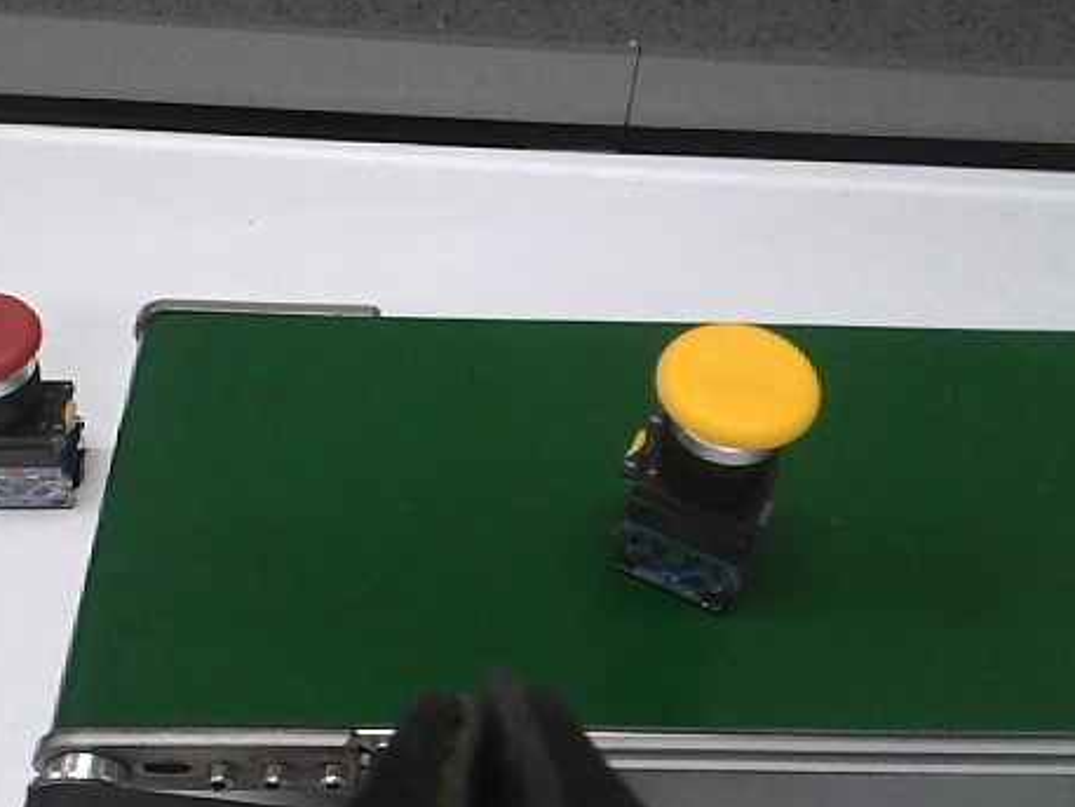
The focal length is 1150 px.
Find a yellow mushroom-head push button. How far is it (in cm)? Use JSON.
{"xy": [738, 390], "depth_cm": 27.3}
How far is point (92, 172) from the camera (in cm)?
52.4
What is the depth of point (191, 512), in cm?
33.3
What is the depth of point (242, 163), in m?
0.53
